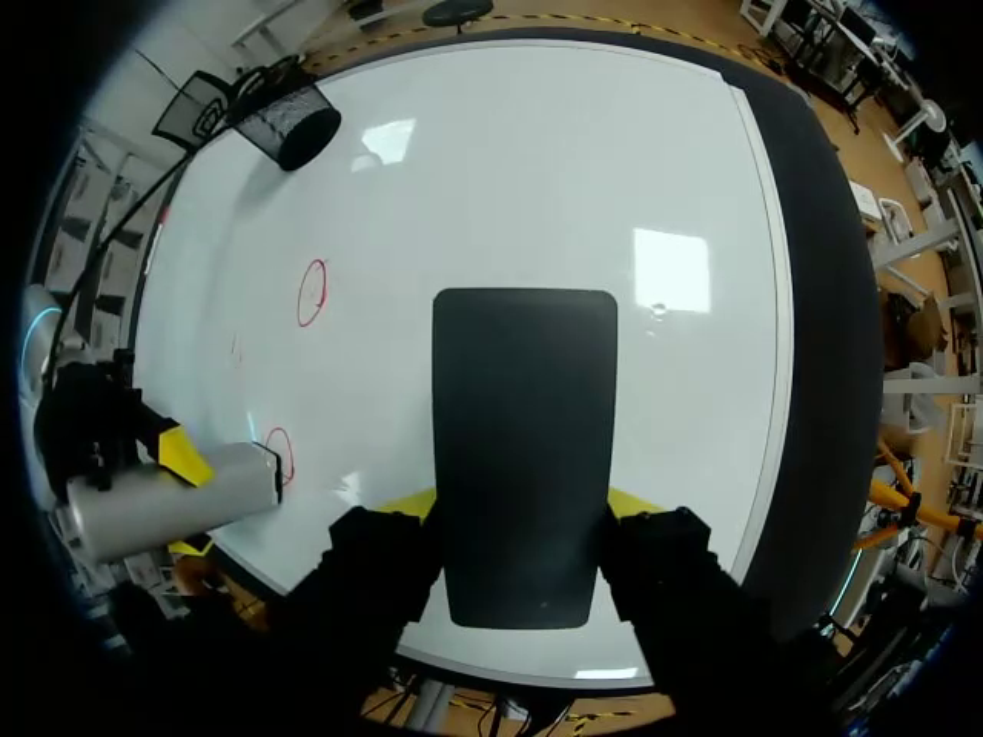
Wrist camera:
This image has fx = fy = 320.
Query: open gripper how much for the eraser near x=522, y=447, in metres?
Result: 0.049 metres
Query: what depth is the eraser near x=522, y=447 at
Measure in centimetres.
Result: 8.4 centimetres
